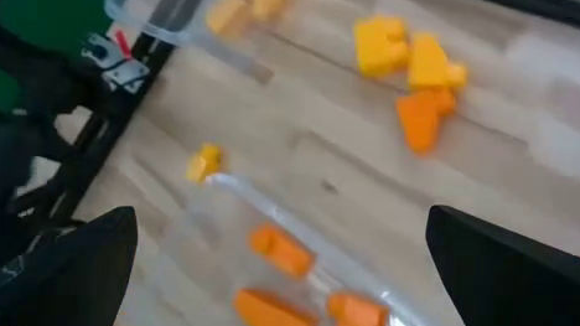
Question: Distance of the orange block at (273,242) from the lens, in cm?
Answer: The camera is 48 cm from the orange block at (273,242).

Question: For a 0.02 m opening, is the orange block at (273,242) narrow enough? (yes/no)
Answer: No

